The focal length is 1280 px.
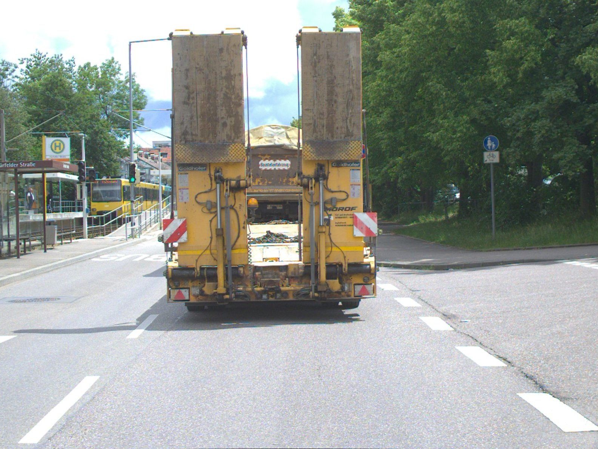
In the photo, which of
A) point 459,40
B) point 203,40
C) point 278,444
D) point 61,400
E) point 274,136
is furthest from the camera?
point 459,40

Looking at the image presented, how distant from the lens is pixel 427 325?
49.0 feet

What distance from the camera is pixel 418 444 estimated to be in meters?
7.98

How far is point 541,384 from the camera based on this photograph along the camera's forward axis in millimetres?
10284

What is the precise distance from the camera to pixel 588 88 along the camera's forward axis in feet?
101

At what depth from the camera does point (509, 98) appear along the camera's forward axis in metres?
32.7

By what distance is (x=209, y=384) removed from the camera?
1045 cm

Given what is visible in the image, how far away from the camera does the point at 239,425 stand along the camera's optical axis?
8609 mm

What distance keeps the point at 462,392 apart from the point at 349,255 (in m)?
5.19

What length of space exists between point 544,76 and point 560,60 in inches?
98.3

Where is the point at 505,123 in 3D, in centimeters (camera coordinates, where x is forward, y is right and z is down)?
(3471, 557, -271)

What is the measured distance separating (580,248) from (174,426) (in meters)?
21.4

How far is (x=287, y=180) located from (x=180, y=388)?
621 inches

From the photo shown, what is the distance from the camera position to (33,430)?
334 inches

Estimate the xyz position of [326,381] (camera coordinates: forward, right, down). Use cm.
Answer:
(1057, 22, 128)

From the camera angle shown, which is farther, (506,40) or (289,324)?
(506,40)

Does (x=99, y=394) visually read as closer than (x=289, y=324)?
Yes

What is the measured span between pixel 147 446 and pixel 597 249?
21.4 metres

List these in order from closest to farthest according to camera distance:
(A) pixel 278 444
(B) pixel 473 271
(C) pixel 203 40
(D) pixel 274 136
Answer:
(A) pixel 278 444
(C) pixel 203 40
(B) pixel 473 271
(D) pixel 274 136

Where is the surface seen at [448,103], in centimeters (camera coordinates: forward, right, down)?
(3500, 408, -328)

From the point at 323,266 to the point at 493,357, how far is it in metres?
3.31

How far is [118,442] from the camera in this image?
812 centimetres
